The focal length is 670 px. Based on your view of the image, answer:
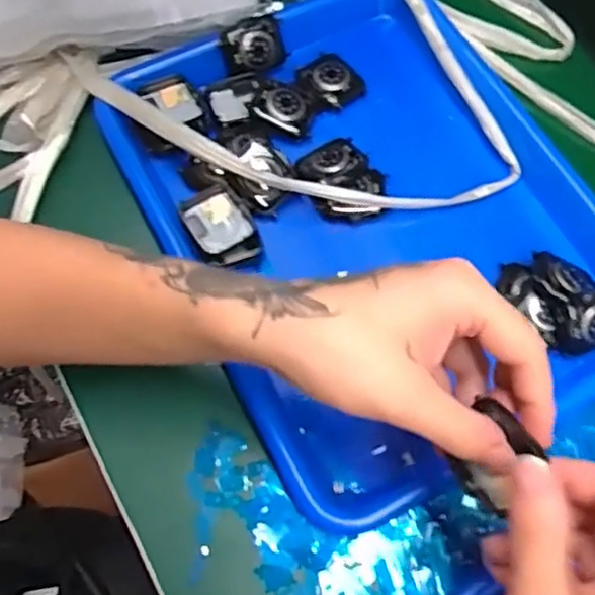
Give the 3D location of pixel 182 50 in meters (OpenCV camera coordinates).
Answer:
(-0.078, -0.168, 0.467)

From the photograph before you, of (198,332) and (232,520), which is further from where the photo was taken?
(232,520)

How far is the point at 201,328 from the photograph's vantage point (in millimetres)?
290

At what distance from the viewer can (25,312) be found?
336 mm

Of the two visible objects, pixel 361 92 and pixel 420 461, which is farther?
pixel 361 92

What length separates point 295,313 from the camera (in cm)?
27.4

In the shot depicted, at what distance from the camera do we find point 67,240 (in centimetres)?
33.4

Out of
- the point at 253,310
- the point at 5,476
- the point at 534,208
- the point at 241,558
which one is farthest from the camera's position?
the point at 5,476

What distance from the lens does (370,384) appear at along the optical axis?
0.881 ft

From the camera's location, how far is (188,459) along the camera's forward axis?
382 mm

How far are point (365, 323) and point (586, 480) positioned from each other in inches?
4.17

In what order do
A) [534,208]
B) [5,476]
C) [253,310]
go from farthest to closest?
[5,476] > [534,208] > [253,310]

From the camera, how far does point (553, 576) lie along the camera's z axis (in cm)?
23.7

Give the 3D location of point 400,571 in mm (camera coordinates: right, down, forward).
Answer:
(55, 147, 355)

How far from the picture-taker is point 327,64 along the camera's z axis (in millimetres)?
473

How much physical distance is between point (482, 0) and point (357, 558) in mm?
425

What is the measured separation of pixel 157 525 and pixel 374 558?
12.0 centimetres

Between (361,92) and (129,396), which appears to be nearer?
(129,396)

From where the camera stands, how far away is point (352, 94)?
471 mm

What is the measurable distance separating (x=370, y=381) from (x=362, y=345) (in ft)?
0.050

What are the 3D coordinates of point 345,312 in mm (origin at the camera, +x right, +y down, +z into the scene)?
(19, 6, 270)

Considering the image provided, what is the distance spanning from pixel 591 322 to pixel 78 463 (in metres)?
0.698

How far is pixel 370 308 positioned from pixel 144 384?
185mm
